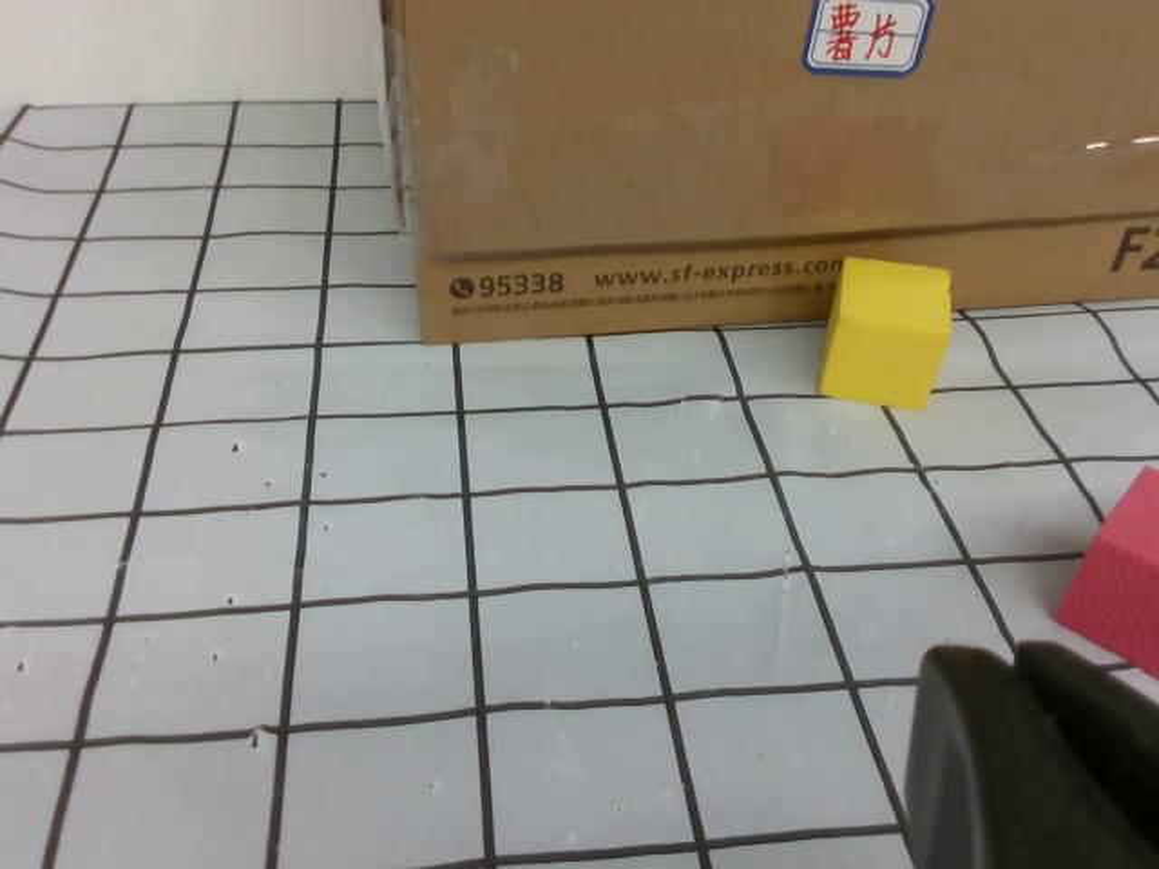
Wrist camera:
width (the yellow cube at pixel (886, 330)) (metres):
0.038
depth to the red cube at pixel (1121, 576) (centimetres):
28.4
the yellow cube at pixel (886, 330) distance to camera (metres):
0.355
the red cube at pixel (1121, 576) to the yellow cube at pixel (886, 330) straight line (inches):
4.3
